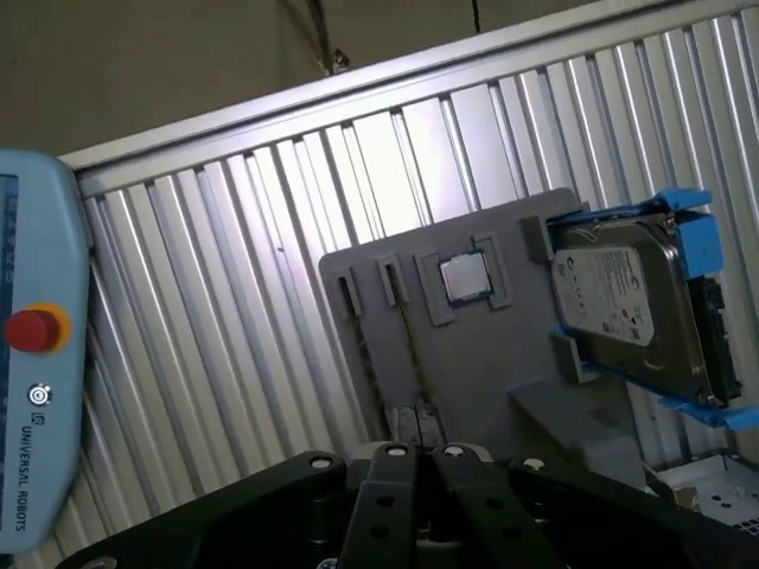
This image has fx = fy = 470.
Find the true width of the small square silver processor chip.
My estimate is 3 cm.
